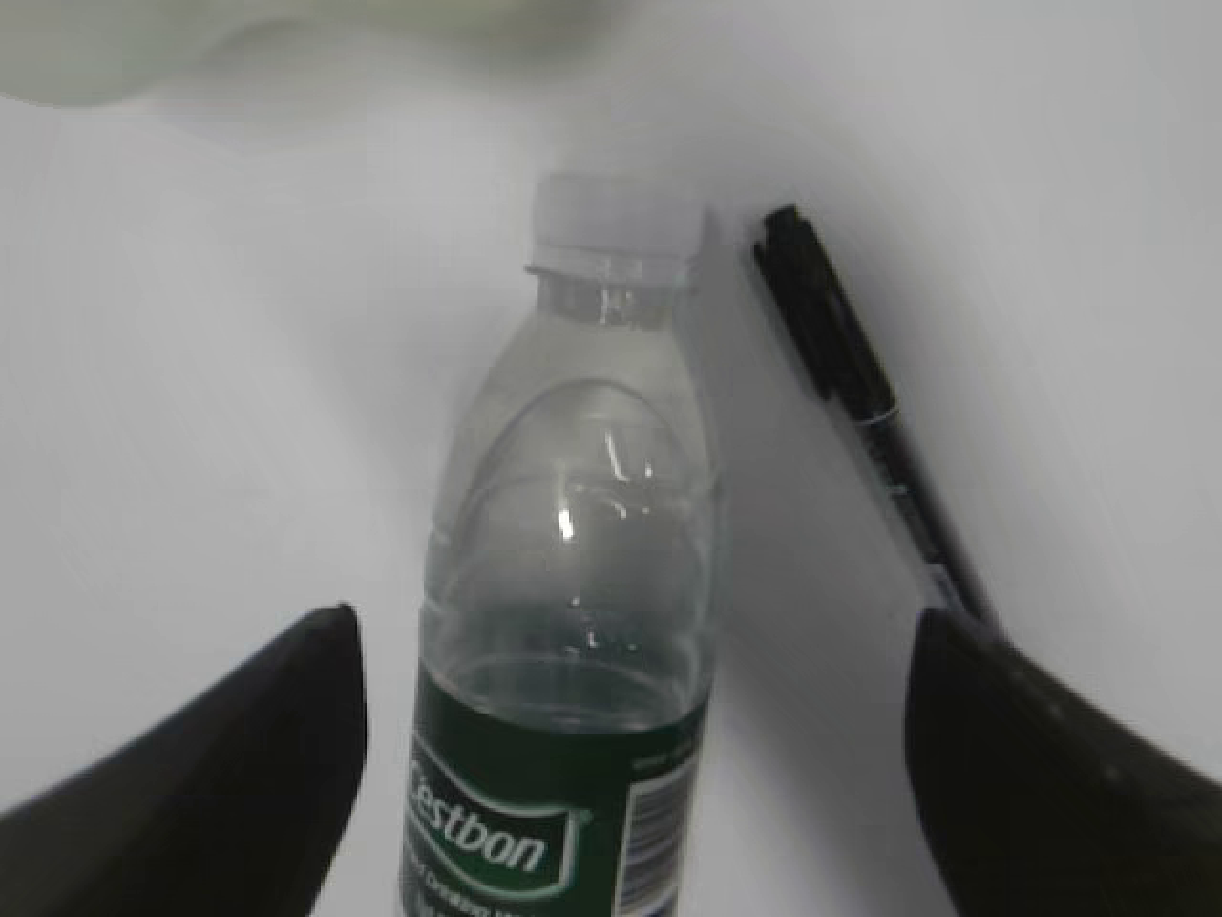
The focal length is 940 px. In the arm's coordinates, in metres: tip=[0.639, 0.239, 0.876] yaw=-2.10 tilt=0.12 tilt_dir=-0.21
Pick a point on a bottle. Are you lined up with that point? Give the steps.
Bottle: pixel (571, 572)
Where the gripper would land: (639, 549)
Gap right in the picture ≈ -0.012 m
Gap up in the picture ≈ -0.003 m
Picture right, in the arm's axes = (cos(yaw), sin(yaw)) = (cos(-2.10), sin(-2.10)) = (-0.505, -0.863)
Picture up, in the arm's axes = (-sin(yaw), cos(yaw)) = (0.863, -0.505)
Move = gap right · picture right + gap up · picture up = -0.012 · (-0.505, -0.863) + (-0.003) · (0.863, -0.505) = (0.003, 0.012) m
Target = tip + move = (0.639, 0.239) + (0.003, 0.012) = (0.642, 0.251) m
Distance to move = √(0.003² + 0.012²) = 0.012 m
Lined up (within 0.02 m)? 0.012 < 0.02, so yes
